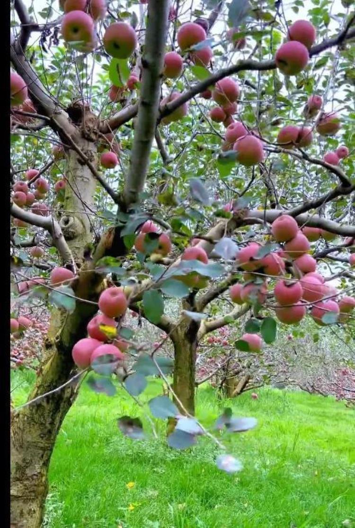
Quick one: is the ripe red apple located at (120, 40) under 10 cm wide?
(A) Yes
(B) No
A

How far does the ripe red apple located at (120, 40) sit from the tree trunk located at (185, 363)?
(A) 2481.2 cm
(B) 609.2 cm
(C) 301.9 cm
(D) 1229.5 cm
C

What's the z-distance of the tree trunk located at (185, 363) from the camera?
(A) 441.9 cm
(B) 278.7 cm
A

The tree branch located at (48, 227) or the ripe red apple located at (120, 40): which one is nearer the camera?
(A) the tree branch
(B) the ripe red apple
B

